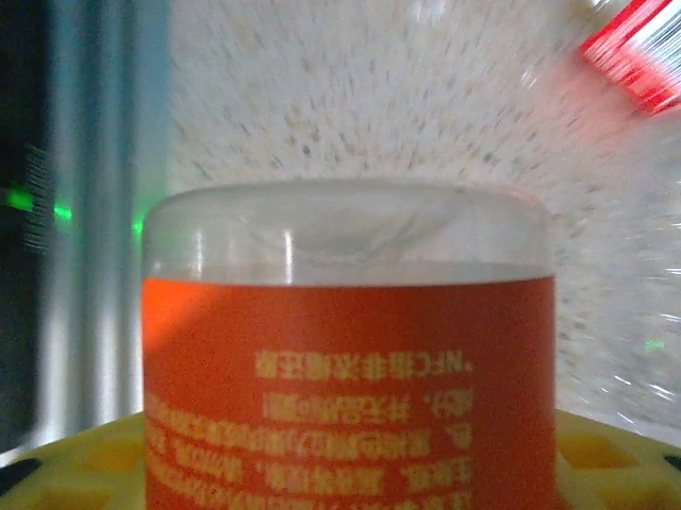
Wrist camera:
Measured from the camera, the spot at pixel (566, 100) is 175 millimeters away.
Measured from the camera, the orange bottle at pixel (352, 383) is 49 millimeters away.
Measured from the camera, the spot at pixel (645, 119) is 174 millimeters away.
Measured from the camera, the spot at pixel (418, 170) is 173 millimeters away.
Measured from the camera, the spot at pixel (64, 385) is 169 millimeters away.
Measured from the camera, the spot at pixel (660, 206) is 170 millimeters away.
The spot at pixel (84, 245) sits 175 millimeters from the camera.
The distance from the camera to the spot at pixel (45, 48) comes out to 175 millimeters.
